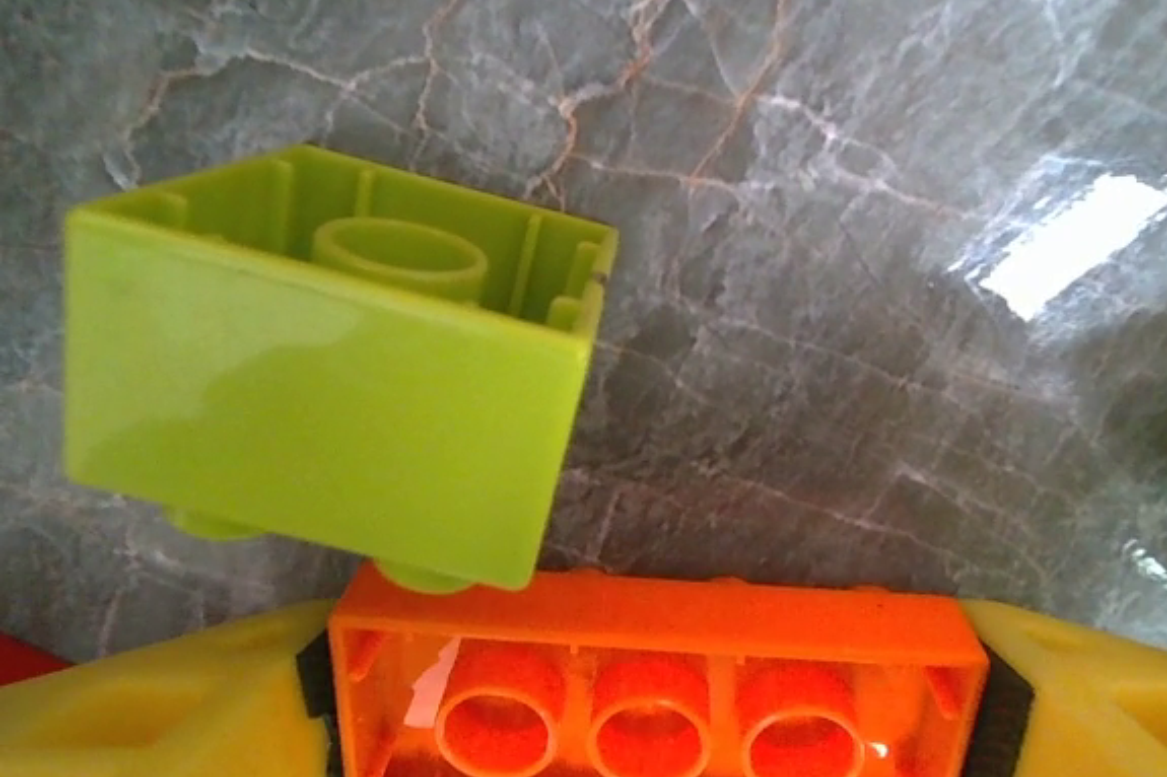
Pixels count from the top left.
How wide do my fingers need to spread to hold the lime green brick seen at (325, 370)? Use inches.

Just about 1.2 inches.

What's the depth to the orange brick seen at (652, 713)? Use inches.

The orange brick seen at (652, 713) sits about 3.4 inches away.

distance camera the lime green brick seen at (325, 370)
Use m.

Somewhere near 0.049 metres.

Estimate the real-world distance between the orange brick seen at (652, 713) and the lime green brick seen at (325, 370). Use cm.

Close to 5.8 centimetres.

